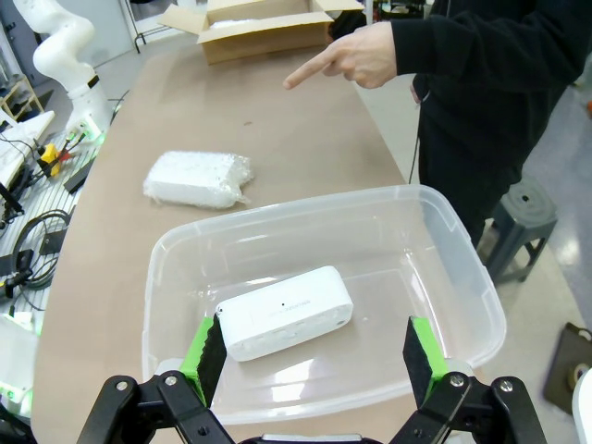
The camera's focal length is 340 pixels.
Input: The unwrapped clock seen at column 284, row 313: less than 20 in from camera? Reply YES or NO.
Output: YES
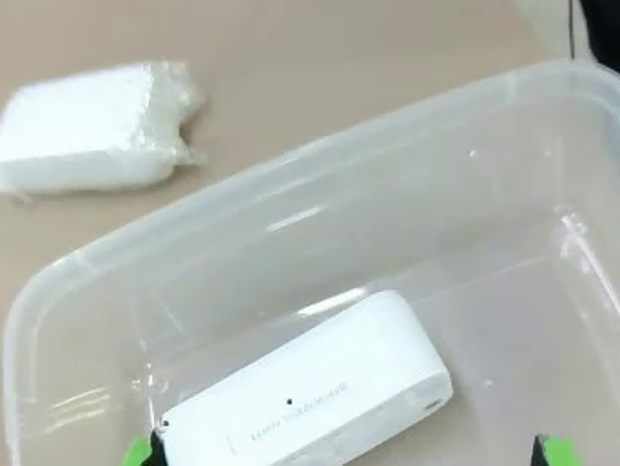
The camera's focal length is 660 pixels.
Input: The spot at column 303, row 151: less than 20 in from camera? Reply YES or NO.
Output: YES
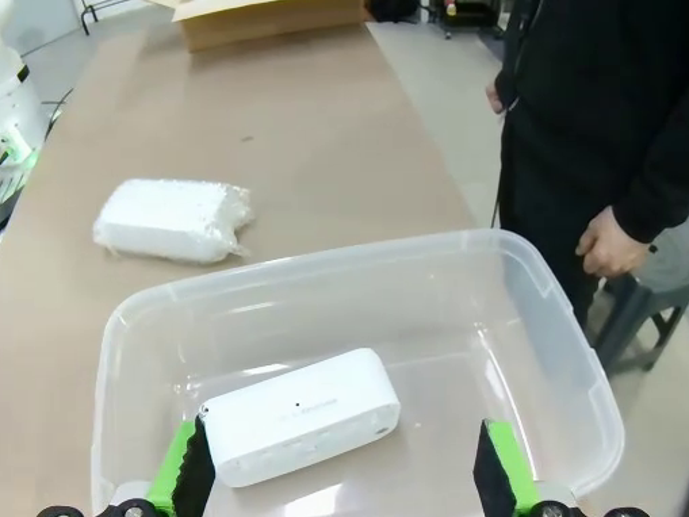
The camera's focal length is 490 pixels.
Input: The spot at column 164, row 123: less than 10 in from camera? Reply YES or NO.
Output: NO
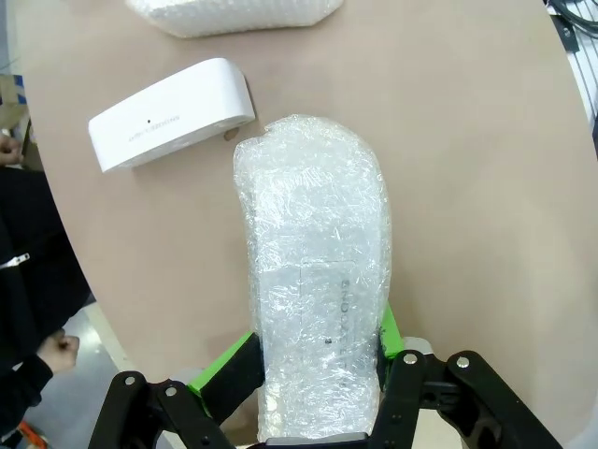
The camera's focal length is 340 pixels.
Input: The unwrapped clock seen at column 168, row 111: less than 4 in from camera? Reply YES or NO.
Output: NO
